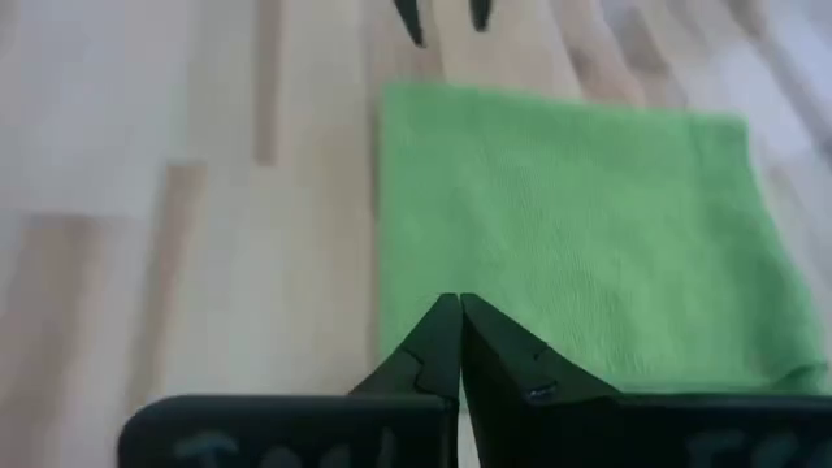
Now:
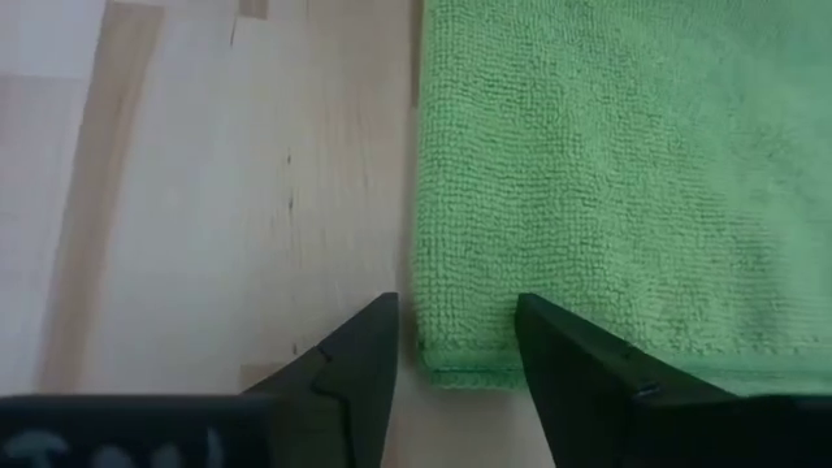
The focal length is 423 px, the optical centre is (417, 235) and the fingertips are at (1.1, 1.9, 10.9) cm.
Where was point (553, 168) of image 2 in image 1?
[472, 249]
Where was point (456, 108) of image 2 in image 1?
[405, 214]
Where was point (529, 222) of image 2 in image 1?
[459, 287]
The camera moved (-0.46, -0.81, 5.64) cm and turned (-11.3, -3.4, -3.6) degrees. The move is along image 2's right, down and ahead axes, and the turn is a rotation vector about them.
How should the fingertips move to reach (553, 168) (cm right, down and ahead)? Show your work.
Same point in image 1: (472, 249)
Lens distortion: small
With the camera's turn undone = (472, 249) rotated by (11.3, 3.4, 3.6) degrees = (500, 169)
Disparity in x = 500 − 553 = -53 px
Pixels from centre = 500 − 417 = 83 px
Depth = (focal length × move right − pixels from centre × move ahead) / disparity = (423 × (-0.46) − 83 × 5.64) / (-53) = (-194.58 − 468.12) / (-53) = -662.7 / (-53) = 12.5 cm
Right of the camera = (x − centre x) × depth / focal length = (553 − 417) × 12.5 / 423 = 4.0 cm
Down from the camera = (y − centre y) × depth / focal length = (168 − 235) × 12.5 / 423 = -2.0 cm
From the fingertips = (right, down, depth) − fingertips = (4.0, -2.0, 12.5) − (1.1, 1.9, 10.9) = (2.9, -3.9, 1.6) cm
Between the fingers? no
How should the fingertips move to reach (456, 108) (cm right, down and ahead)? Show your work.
Same point in image 1: (405, 214)
Lens distortion: small
With the camera's turn undone = (405, 214) rotated by (11.3, 3.4, 3.6) degrees = (434, 128)
Disparity in x = 434 − 456 = -22 px
Pixels from centre = 434 − 417 = 17 px
Depth = (focal length × move right − pixels from centre × move ahead) / disparity = (423 × (-0.46) − 17 × 5.64) / (-22) = (-194.58 − 95.88) / (-22) = -290.46 / (-22) = 13.2 cm
Right of the camera = (x − centre x) × depth / focal length = (456 − 417) × 13.2 / 423 = 1.2 cm
Down from the camera = (y − centre y) × depth / focal length = (108 − 235) × 13.2 / 423 = -4.0 cm
From the fingertips = (right, down, depth) − fingertips = (1.2, -4.0, 13.2) − (1.1, 1.9, 10.9) = (0.1, -5.9, 2.3) cm
Between the fingers? no
